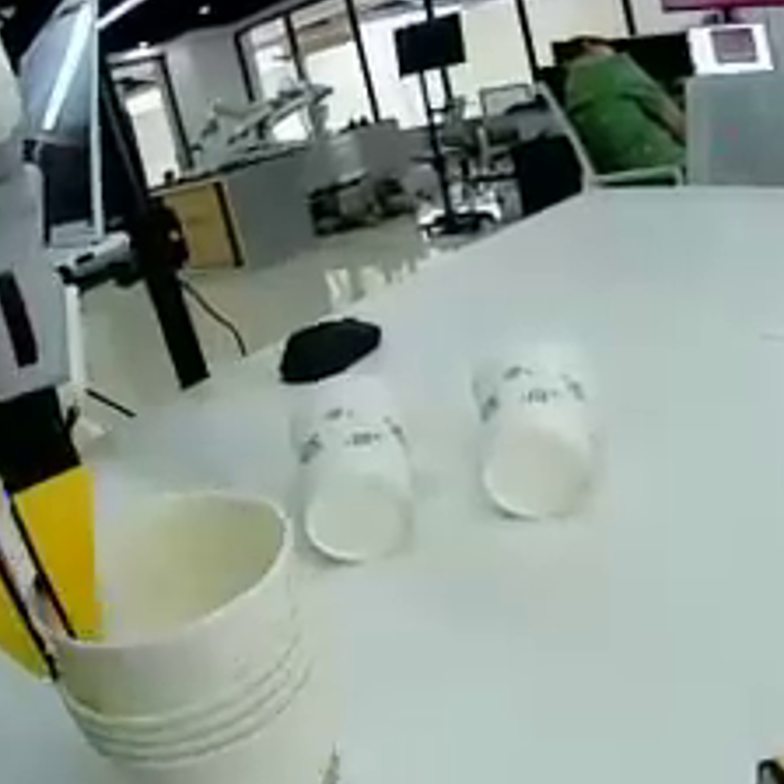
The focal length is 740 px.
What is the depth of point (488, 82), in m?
5.26
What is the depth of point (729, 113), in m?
1.01
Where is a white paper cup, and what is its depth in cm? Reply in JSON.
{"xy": [351, 446], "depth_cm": 36.8}
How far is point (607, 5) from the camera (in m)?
4.66
